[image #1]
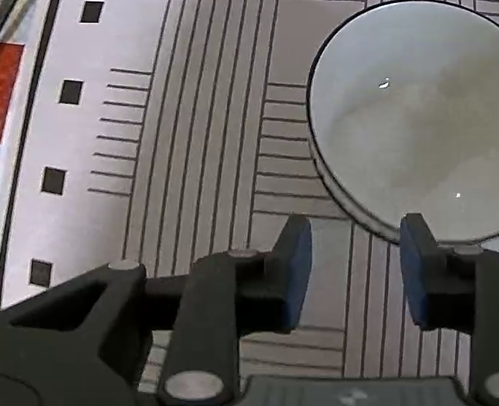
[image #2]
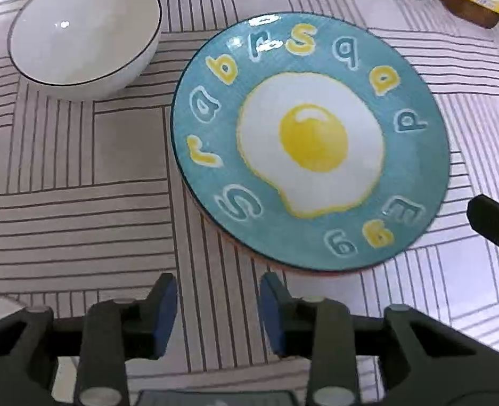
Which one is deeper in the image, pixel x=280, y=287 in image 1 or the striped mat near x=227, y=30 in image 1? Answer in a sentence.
Between the striped mat near x=227, y=30 in image 1 and pixel x=280, y=287 in image 1, the one lying at greater depth is the striped mat near x=227, y=30 in image 1.
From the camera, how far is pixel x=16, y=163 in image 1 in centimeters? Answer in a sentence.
From where the picture was taken, pixel x=16, y=163 in image 1 is about 32.4 cm away.
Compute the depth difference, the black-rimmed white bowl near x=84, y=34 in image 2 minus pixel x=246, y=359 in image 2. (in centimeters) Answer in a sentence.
The offset in depth of the black-rimmed white bowl near x=84, y=34 in image 2 relative to pixel x=246, y=359 in image 2 is 4.2 cm.
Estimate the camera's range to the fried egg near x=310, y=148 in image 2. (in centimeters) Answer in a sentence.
Relative to the camera, the fried egg near x=310, y=148 in image 2 sits at a depth of 27.3 cm.
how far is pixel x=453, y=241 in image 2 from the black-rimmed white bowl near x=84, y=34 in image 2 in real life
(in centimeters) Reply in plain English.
Straight-line distance, the black-rimmed white bowl near x=84, y=34 in image 2 to pixel x=453, y=241 in image 2: 34.9 cm.
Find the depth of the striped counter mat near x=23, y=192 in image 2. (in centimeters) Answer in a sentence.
Along the camera's viewing axis, the striped counter mat near x=23, y=192 in image 2 is 26.2 cm out.
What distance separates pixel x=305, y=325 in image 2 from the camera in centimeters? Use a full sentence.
The distance between the camera and pixel x=305, y=325 in image 2 comes out to 9.9 cm.
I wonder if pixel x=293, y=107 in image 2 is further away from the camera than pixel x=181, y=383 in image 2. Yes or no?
Yes.
